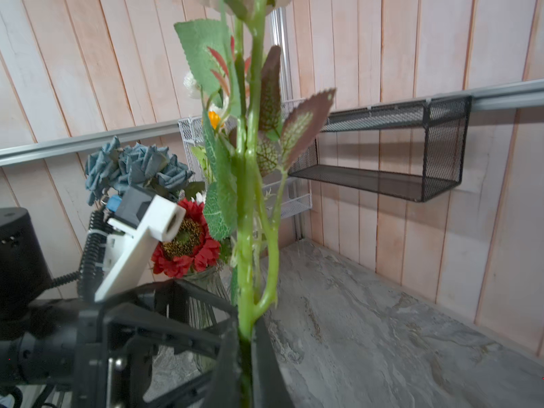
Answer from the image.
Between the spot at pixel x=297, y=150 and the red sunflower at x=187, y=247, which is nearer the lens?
the spot at pixel x=297, y=150
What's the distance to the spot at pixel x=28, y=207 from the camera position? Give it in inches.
about 17.4 inches
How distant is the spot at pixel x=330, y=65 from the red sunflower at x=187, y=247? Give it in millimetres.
about 568 millimetres
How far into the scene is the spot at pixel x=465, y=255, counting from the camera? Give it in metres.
about 0.487 metres
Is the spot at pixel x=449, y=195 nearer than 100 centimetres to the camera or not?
yes
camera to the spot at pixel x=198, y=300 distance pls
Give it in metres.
about 0.229 metres
